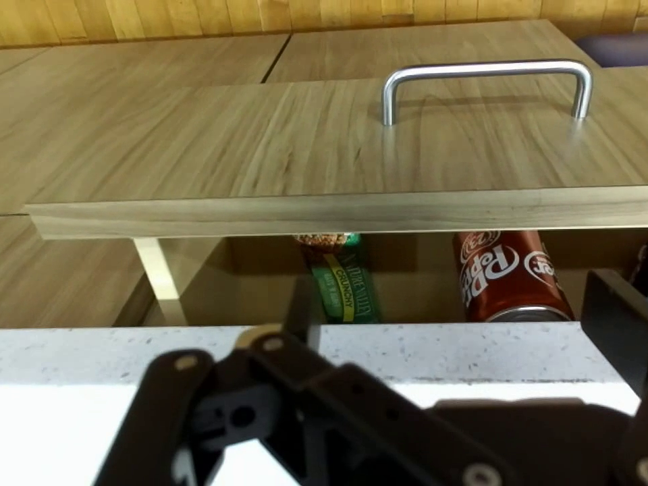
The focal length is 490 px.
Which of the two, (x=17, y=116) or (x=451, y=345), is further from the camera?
(x=17, y=116)

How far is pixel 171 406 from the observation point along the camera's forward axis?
94 millimetres

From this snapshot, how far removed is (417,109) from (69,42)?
0.976 m

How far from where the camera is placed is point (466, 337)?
23.1 cm

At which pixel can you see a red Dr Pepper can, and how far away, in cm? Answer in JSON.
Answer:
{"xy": [509, 277], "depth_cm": 26.5}

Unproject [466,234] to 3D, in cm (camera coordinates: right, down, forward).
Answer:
(9.2, -0.5, 31.3)

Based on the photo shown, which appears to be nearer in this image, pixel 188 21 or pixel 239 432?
pixel 239 432

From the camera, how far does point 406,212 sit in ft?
0.693

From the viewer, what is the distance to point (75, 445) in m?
0.262

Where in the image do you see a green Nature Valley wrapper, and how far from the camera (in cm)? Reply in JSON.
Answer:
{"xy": [344, 287], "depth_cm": 35.4}

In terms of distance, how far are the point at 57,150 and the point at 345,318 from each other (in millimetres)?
371

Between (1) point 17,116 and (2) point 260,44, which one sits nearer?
(1) point 17,116

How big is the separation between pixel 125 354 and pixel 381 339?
124 mm

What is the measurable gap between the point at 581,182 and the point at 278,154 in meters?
0.139

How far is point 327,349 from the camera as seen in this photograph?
9.25 inches

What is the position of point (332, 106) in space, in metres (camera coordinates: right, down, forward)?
(0.005, -0.081, 0.292)

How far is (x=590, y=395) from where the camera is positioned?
20.5 centimetres

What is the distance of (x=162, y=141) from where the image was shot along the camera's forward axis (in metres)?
0.272

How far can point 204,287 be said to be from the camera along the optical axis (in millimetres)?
323
